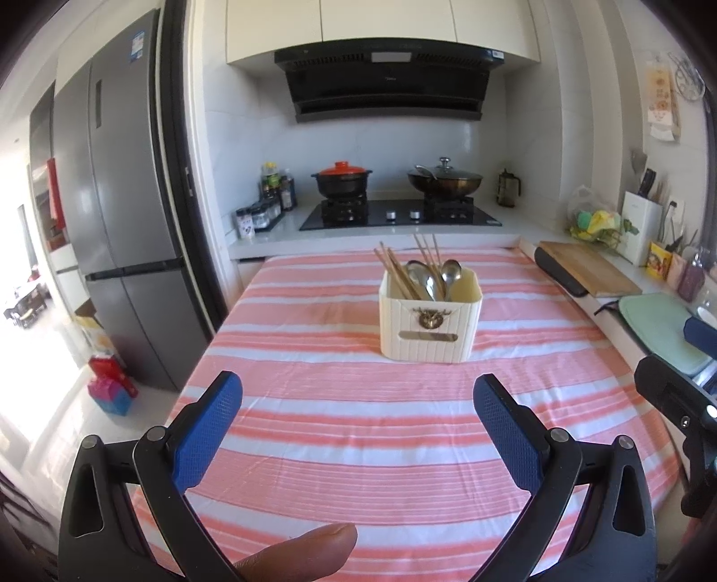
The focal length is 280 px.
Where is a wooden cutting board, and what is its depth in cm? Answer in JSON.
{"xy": [586, 269], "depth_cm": 54.3}
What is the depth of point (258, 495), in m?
0.261
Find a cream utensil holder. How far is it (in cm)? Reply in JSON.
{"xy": [437, 332], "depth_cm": 41.6}
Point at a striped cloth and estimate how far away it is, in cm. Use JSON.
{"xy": [339, 431], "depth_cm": 35.0}
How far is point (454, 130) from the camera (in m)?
1.139
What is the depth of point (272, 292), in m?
0.691
